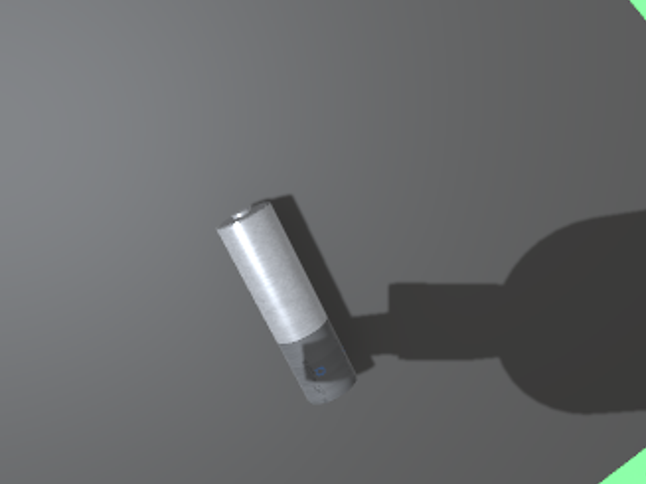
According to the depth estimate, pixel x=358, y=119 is 8.2 inches from the camera.
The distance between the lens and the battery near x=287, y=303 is 8.1 inches.
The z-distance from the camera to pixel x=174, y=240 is 8.7 inches.
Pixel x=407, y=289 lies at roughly 8.7 inches from the camera.
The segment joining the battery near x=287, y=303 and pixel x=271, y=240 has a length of 0.8 inches.
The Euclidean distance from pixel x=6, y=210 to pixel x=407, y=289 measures 5.2 inches.
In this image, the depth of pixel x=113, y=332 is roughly 9.1 inches.
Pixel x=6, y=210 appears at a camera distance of 8.7 inches.
